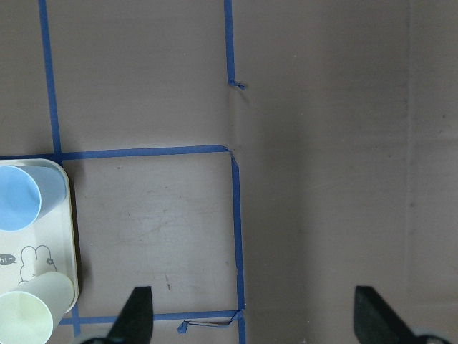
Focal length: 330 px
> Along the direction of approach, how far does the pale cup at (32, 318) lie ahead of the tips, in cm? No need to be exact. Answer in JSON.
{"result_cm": 27}
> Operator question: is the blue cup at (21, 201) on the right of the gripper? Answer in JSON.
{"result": false}
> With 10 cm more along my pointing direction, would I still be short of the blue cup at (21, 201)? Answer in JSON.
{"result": true}
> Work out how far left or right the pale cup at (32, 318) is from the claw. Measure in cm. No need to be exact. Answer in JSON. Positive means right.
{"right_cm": -28}
